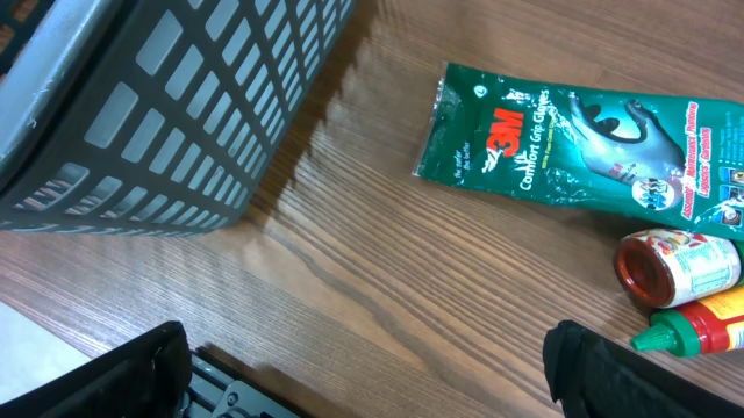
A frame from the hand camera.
How far should the hand move laterally to line up with the green packet located at (634, 155)? Don't use digits. Answer: Right: twenty-four centimetres.
How far should the hand move laterally to line up with the small jar located at (678, 266)? Don't use digits. Answer: Right: twenty-four centimetres.
How far should the hand move laterally to line up with the grey slatted basket located at (137, 155)? Don't use digits. Answer: Left: eleven centimetres.
Estimate how much forward motion is left before the fingertips draw level with the grey slatted basket located at (137, 155). Don't use digits. Answer: Ten centimetres.
For the hand to aim right at the grey slatted basket located at (137, 155), up or down according to its camera? Answer: Up.
Forward distance along the gripper's axis, fingertips to the green packet located at (634, 155)? Don't use digits. Answer: Twenty-six centimetres.
